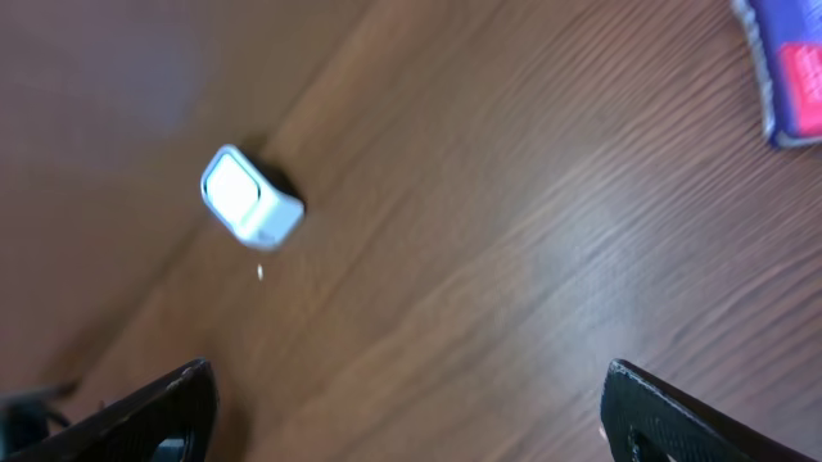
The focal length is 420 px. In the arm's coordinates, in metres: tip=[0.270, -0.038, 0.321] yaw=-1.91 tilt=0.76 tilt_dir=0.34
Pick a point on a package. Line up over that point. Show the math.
Package: pixel (780, 21)
Going straight down, the gripper lands at: (598, 311)
Offset right in the image ≈ 0.139 m
Offset up in the image ≈ 0.218 m
Image right, in the arm's axes = (cos(yaw), sin(yaw)) = (cos(-1.91), sin(-1.91)) = (-0.333, -0.943)
Image up, in the arm's axes = (-sin(yaw), cos(yaw)) = (0.943, -0.333)
Move = offset right · image right + offset up · image up = 0.139 · (-0.333, -0.943) + 0.218 · (0.943, -0.333) = (0.159, -0.204) m
New position = tip + move = (0.270, -0.038) + (0.159, -0.204) = (0.429, -0.242) m
Length of the move = √(0.159² + (-0.204)²) = 0.259 m
Lined up before the move (within 0.02 m)? 0.259 ≥ 0.02, so no
